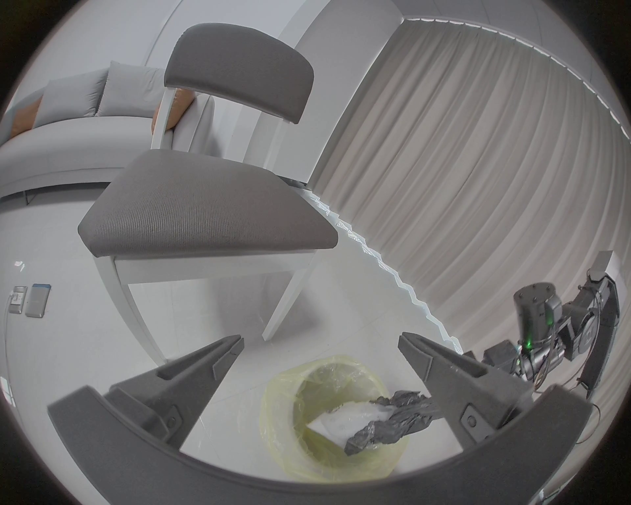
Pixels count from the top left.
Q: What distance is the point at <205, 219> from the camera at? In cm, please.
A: Looks like 17.3 cm.
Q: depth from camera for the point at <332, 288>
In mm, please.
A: Close to 905 mm.
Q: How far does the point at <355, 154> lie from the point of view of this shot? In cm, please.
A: 162.7 cm, roughly.
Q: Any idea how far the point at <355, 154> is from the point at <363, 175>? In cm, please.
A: My estimate is 27.9 cm.
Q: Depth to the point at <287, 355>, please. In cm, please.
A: About 51.5 cm from the camera.
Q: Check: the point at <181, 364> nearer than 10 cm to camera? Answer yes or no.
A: yes
